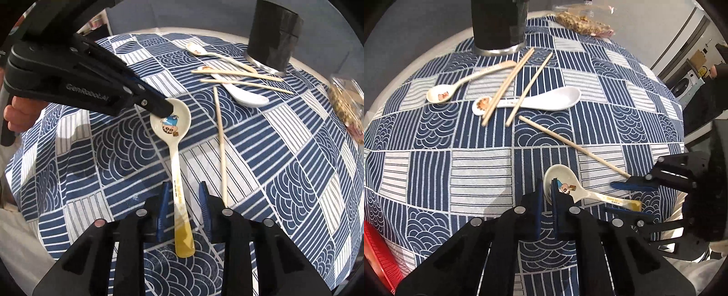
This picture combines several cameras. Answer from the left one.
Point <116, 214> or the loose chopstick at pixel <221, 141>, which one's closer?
Point <116, 214>.

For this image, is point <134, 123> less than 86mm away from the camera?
Nope.

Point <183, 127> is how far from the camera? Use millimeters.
139mm.

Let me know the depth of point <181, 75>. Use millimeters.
203mm.

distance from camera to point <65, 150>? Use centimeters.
14.8cm.

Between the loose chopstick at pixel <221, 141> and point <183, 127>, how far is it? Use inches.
1.7in.

